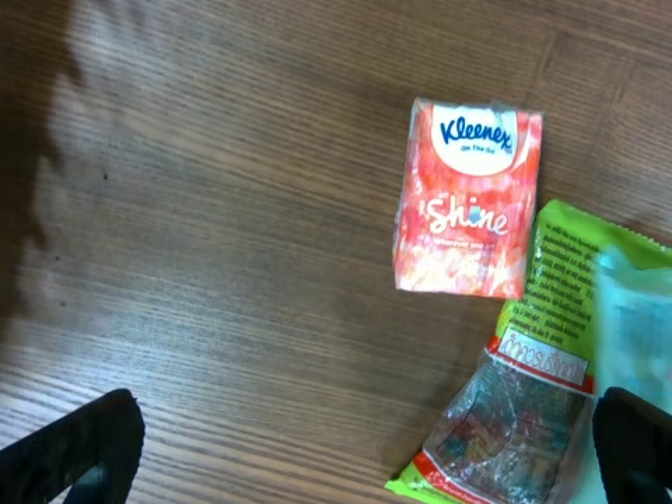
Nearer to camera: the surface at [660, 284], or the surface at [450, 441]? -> The surface at [660, 284]
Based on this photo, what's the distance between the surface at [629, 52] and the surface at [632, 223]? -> 76 mm
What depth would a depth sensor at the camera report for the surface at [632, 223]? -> 202 mm
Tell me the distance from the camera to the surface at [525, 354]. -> 197 mm
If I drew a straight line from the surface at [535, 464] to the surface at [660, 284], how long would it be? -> 105 mm
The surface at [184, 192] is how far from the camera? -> 209 mm
